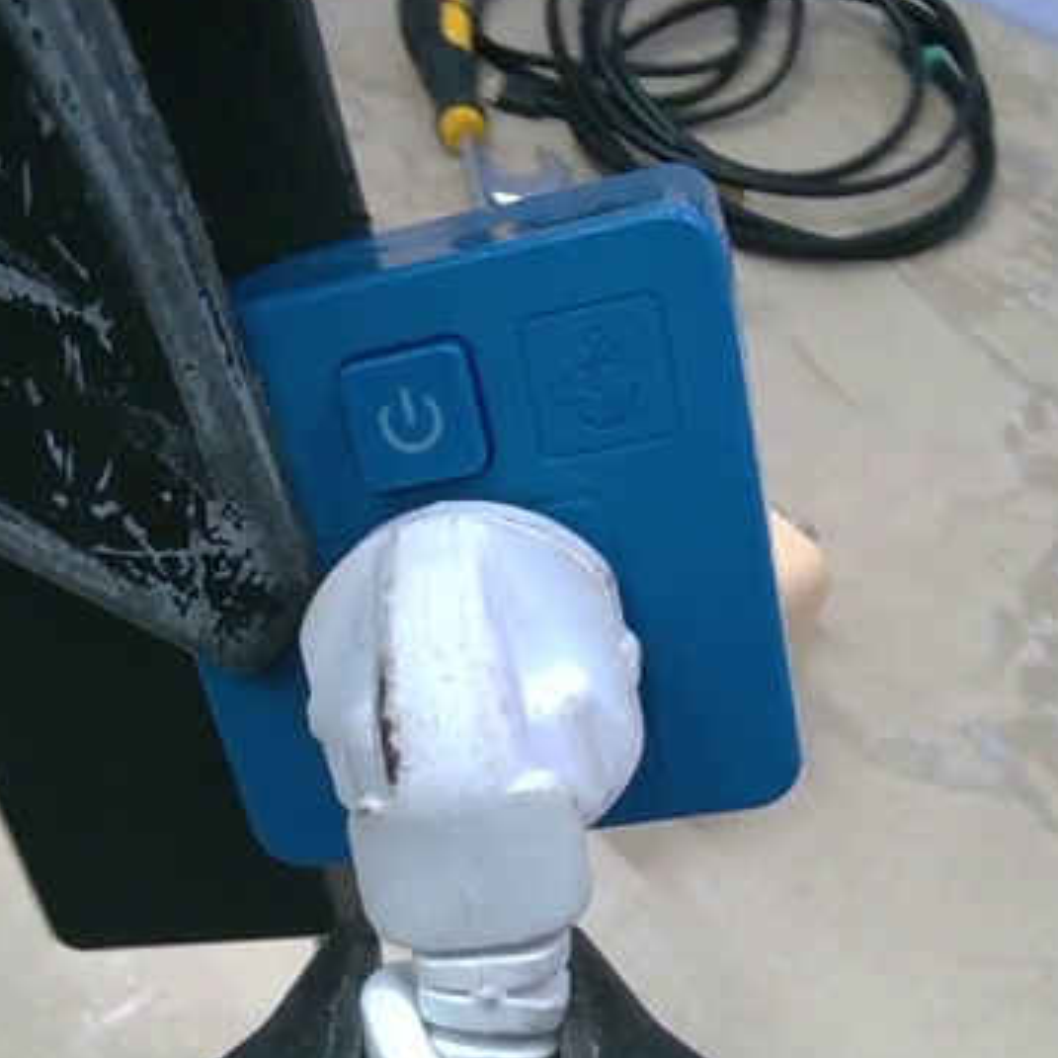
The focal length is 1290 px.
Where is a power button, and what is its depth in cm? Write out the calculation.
Location: (410, 386)
Edges: (400, 350), (429, 483)
Apparent size = sqrt((429 - 400)^2 + (483 - 350)^2) = 136 px
True size ≈ 1.2 cm
Depth = focal length * true size / apparent size = 1290 * 1.2 / 136 = 11.4 cm
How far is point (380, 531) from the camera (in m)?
0.114
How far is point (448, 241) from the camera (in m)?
0.118
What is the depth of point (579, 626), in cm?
10.9
